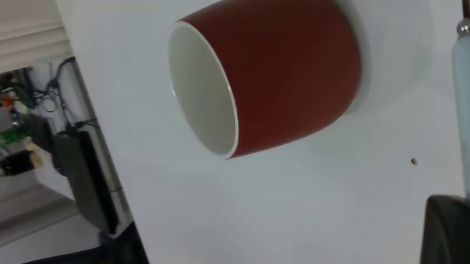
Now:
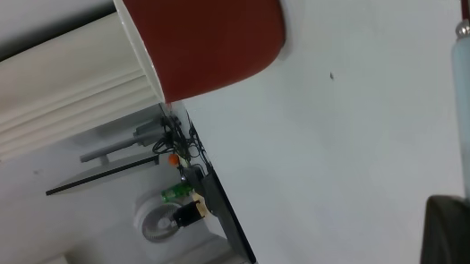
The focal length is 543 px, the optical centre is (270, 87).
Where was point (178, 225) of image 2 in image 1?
[6, 173]
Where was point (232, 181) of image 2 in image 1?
[139, 169]
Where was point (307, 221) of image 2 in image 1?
[268, 248]
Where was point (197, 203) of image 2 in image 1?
[31, 153]
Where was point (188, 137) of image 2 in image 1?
[41, 88]
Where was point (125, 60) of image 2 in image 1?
[17, 13]
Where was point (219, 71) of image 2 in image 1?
[286, 132]
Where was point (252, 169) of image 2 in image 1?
[188, 174]
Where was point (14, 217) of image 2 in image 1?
out of view
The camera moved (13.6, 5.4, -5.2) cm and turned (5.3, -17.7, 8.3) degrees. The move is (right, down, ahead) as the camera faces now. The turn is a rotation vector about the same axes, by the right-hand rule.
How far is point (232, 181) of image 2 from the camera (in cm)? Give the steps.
In image 1: (139, 169)
Lens distortion: small
With the camera's turn undone = (139, 169) rotated by (-5.3, 17.7, -8.3) degrees = (325, 225)
Parallax in x = 325 - 232 = 93 px
Pixels from centre = 325 - 270 = 55 px
Depth = (focal length × move right - pixels from centre × move ahead) / parallax = (543 × 13.6 - 55 × (-5.2)) / 93 = (7384.8 - (-286)) / 93 = 7670.8 / 93 = 82.5 cm
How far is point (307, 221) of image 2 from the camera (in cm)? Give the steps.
In image 1: (268, 248)
Lens distortion: small
With the camera's turn undone = (268, 248) rotated by (-5.3, 17.7, -8.3) degrees = (474, 301)
Parallax in x = 474 - 307 = 167 px
Pixels from centre = 474 - 270 = 204 px
Depth = (focal length × move right - pixels from centre × move ahead) / parallax = (543 × 13.6 - 204 × (-5.2)) / 167 = (7384.8 - (-1060.8)) / 167 = 8445.6 / 167 = 50.6 cm
